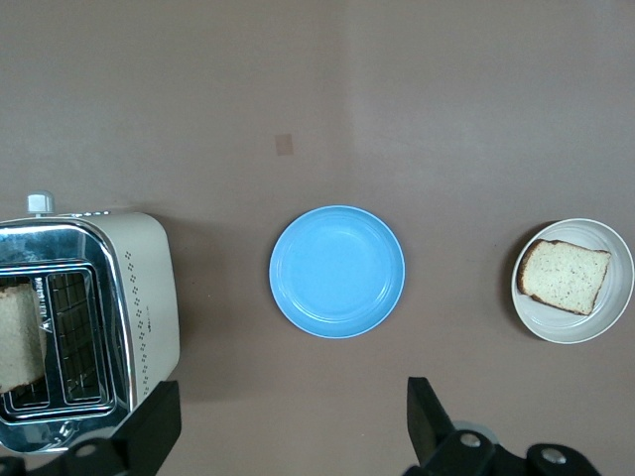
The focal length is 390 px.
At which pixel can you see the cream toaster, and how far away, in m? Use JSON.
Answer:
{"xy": [140, 297], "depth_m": 0.433}

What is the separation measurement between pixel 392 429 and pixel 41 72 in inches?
29.26

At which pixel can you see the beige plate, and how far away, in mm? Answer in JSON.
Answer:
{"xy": [615, 307], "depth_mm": 598}

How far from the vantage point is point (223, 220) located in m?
0.57

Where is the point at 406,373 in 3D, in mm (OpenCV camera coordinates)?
(137, 210, 613)

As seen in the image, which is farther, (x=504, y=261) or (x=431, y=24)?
(x=504, y=261)

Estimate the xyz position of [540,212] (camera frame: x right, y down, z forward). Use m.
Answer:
(0.342, -0.046, 0.596)

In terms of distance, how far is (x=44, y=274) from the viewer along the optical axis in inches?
14.93

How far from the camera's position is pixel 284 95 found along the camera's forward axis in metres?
0.55

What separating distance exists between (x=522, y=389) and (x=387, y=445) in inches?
9.51

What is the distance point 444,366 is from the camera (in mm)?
616

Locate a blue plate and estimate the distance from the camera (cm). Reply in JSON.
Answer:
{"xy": [337, 271], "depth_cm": 58.0}

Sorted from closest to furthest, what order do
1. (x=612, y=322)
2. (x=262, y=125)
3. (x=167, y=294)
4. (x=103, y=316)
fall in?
(x=103, y=316) → (x=167, y=294) → (x=262, y=125) → (x=612, y=322)

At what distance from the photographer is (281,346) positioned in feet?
1.95

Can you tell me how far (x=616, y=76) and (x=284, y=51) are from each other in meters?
0.50

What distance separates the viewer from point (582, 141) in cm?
58.7

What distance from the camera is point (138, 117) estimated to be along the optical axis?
0.54 meters

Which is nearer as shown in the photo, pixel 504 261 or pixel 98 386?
pixel 98 386

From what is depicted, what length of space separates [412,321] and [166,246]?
0.39 meters

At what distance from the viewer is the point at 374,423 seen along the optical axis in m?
0.62
